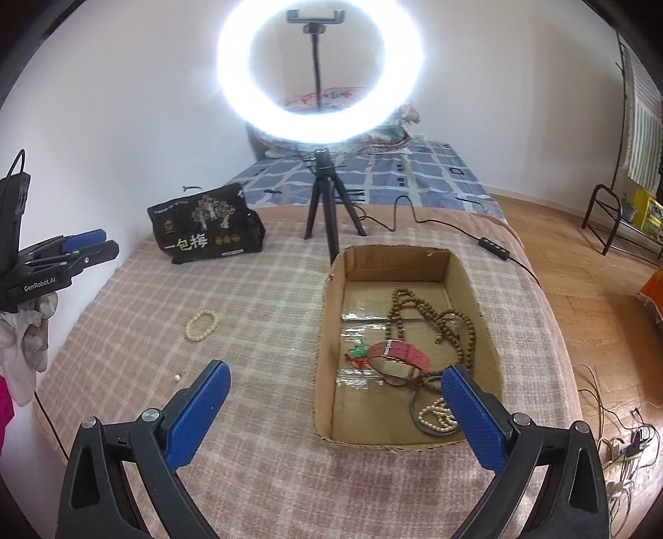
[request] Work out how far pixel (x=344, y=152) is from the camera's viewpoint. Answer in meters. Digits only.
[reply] 1.067
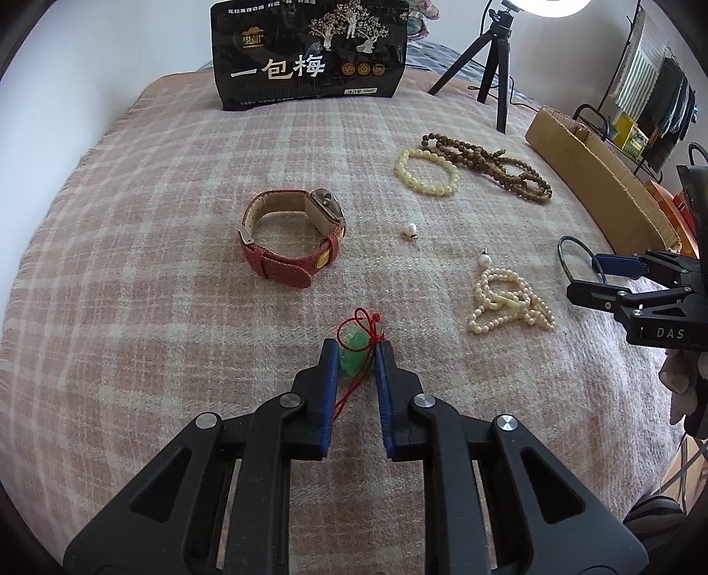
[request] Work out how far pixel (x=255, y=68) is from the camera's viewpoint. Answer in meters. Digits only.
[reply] 0.226
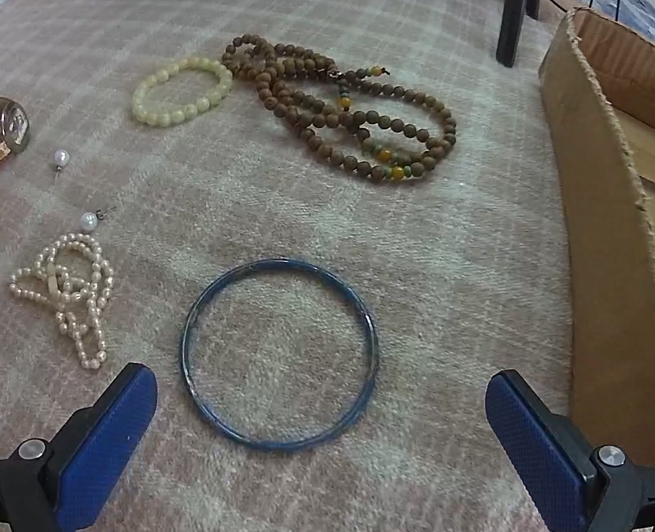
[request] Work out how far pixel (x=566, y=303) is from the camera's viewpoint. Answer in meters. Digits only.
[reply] 0.151
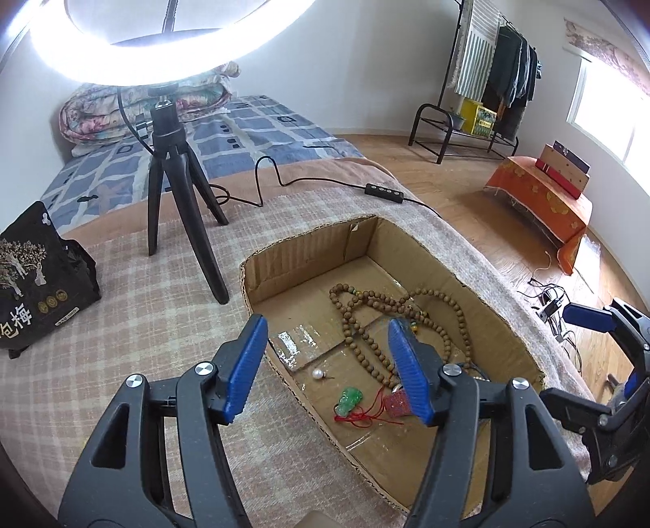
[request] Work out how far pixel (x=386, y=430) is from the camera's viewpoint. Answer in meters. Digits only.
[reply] 0.165
